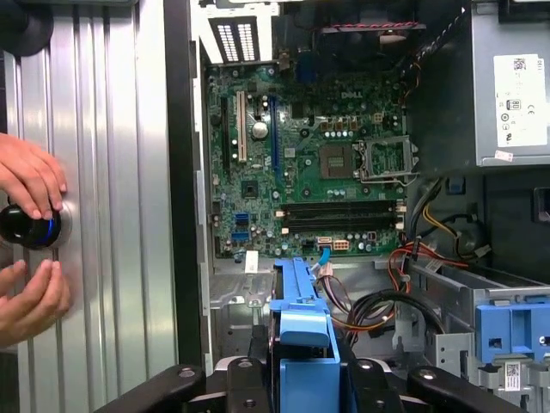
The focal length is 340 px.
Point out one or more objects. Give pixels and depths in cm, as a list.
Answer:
- black knob (30, 225): 40.0 cm

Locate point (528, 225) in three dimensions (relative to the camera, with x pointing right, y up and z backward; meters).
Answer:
(0.270, -0.016, -0.358)

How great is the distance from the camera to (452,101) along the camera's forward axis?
32.0 centimetres

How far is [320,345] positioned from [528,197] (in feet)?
1.16

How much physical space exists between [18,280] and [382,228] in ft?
1.49

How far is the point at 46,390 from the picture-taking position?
1.482 ft

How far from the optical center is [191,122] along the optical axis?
273 millimetres

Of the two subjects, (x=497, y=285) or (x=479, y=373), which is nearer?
(x=479, y=373)

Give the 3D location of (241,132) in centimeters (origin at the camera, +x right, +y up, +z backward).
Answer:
(-4.1, 9.6, -41.2)

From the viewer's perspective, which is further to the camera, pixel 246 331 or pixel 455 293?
pixel 246 331

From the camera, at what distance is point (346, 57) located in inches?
13.27

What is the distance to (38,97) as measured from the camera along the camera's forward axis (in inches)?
17.37

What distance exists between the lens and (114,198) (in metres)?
0.45

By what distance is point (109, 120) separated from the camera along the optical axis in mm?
444

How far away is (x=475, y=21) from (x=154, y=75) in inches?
14.36

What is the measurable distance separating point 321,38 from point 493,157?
180 mm

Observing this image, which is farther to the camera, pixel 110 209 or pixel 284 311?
pixel 110 209

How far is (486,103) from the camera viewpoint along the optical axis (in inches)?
11.28
